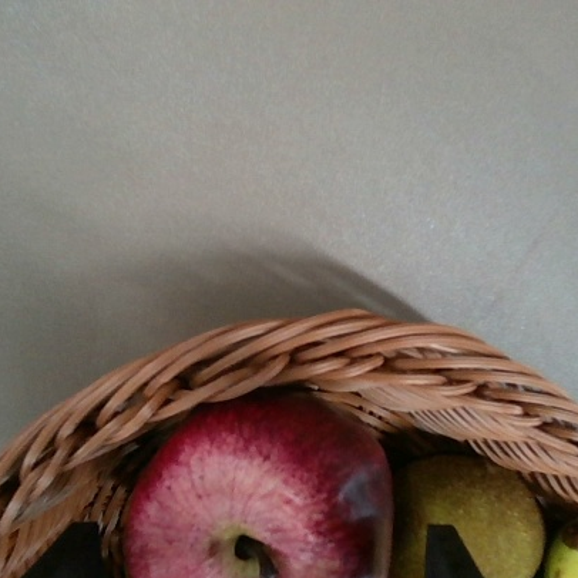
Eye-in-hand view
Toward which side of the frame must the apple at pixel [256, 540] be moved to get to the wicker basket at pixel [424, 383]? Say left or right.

right

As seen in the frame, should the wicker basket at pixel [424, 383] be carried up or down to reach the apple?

down

